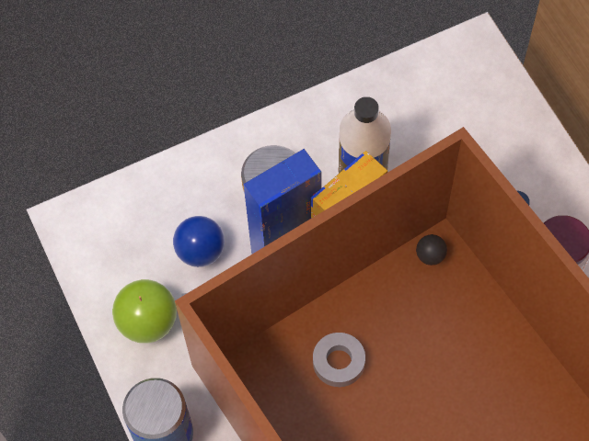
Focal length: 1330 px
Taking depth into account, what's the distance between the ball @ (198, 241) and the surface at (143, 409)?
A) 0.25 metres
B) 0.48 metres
A
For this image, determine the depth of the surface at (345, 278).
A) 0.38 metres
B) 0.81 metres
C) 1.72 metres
C
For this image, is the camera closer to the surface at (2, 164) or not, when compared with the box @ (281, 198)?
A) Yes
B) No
B
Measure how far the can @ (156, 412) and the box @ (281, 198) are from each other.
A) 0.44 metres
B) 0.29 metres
B
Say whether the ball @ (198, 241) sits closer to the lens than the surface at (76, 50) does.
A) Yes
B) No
A
